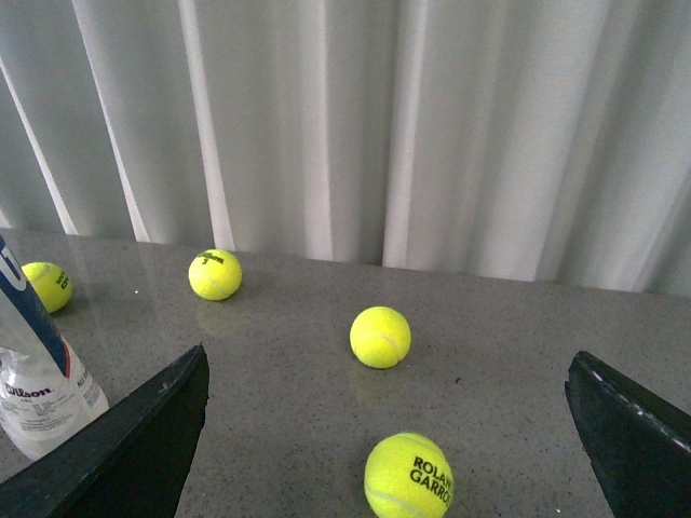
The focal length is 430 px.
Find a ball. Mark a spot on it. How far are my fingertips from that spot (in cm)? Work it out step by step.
Where the fingertips would meet: at (379, 360), depth: about 10.0 cm
Ball: at (408, 479), depth: about 31.3 cm
Forward = object depth - fingertip depth = 31.3 - 10.0 = 21.3 cm
Right of the fingertips: about 3.8 cm
Down from the fingertips: about 13.6 cm
Straight-line distance = sqrt(forward^2 + right^2 + down^2) = sqrt(21.3^2 + 3.8^2 + 13.6^2) = 25.6 cm
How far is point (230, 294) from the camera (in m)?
0.581
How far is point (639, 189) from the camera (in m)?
0.569
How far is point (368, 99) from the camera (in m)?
0.570
